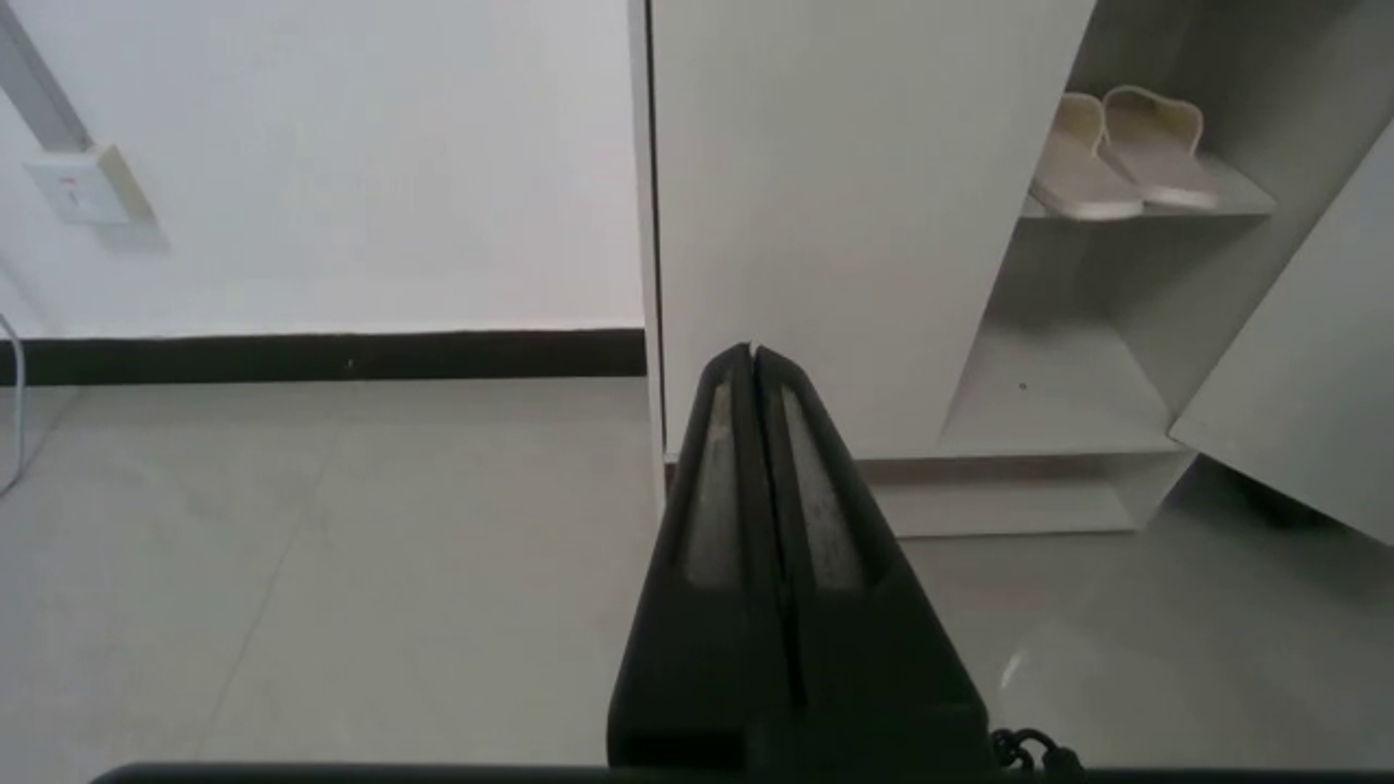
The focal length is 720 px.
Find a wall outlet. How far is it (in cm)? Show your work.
Location: (83, 181)
Edge pixels: (83, 152), (92, 223)
Span in the image = sqrt((92 - 83)**2 + (223 - 152)**2) = 72 px
Physical span ~ 7.7 cm
Depth = focal length * physical span / span in the image = 720 * 7.7 / 72 = 77.0 cm
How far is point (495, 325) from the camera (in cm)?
90.0
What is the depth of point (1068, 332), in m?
0.802
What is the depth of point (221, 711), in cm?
66.7
